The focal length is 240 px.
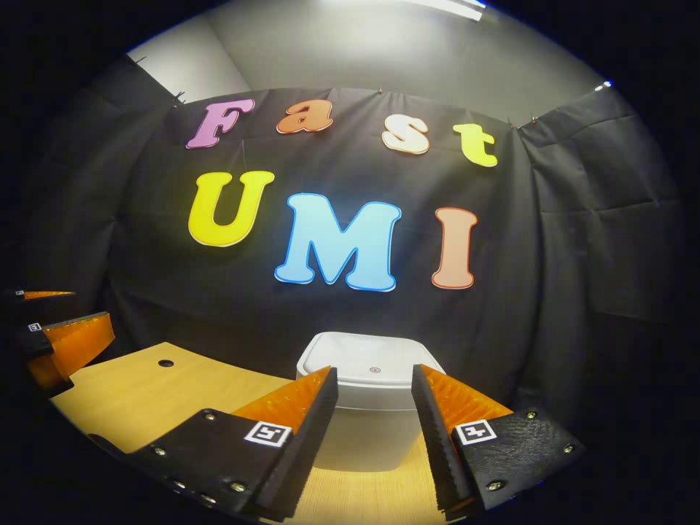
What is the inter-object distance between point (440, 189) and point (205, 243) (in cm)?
79.4

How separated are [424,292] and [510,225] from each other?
15.94 inches

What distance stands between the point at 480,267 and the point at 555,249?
0.330 m

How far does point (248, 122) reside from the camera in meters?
0.712

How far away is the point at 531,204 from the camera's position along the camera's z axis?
62.0 cm

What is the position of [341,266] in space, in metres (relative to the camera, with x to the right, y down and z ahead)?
(-0.024, 0.013, 0.657)

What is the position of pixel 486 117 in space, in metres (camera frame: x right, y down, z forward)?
(0.546, -0.713, 0.672)

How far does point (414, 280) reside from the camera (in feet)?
2.151

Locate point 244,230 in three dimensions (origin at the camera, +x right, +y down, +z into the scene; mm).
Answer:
(-339, -115, 687)

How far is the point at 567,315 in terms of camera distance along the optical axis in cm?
52.0

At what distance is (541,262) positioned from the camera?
0.615m

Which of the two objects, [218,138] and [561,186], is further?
[218,138]

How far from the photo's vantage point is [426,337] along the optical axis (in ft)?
2.128

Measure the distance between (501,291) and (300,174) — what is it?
78.5 cm

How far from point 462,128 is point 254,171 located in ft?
2.545

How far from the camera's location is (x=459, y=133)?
0.674m

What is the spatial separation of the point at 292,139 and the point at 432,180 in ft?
1.679

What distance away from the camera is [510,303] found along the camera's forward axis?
0.634 metres

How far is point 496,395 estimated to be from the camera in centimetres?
63.0
